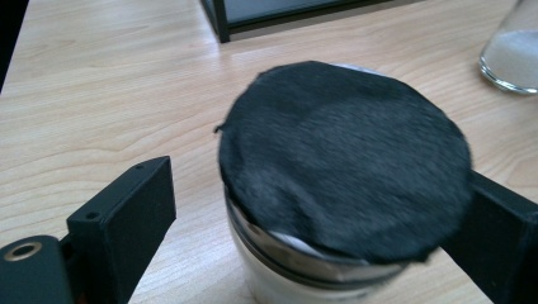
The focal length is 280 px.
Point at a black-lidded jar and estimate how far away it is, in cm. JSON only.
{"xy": [330, 209], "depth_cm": 5.1}
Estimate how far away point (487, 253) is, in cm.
7.0
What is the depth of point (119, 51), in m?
0.263
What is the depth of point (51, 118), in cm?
21.2
